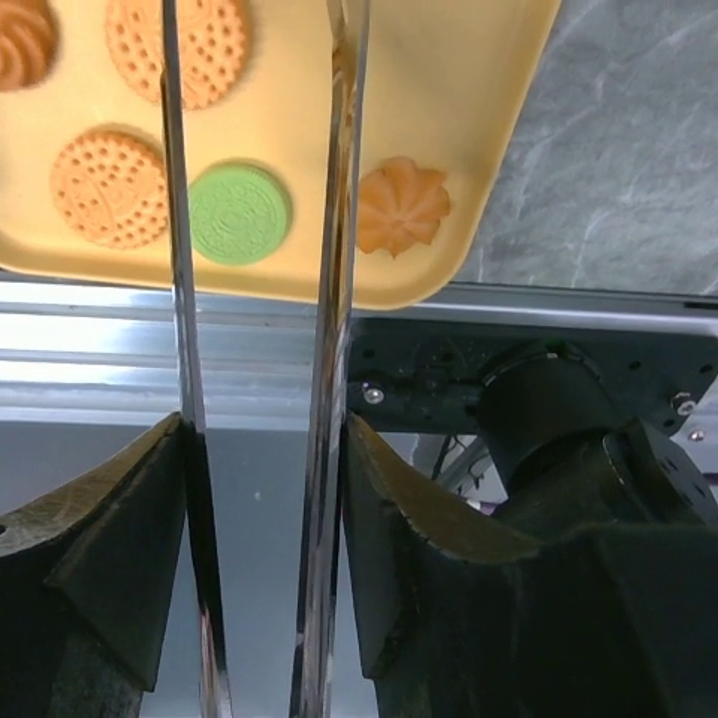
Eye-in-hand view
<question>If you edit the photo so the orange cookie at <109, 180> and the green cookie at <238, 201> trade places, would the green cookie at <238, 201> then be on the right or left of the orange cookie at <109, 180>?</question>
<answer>left</answer>
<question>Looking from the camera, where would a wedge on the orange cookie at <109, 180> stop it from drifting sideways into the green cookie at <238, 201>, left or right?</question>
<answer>right</answer>
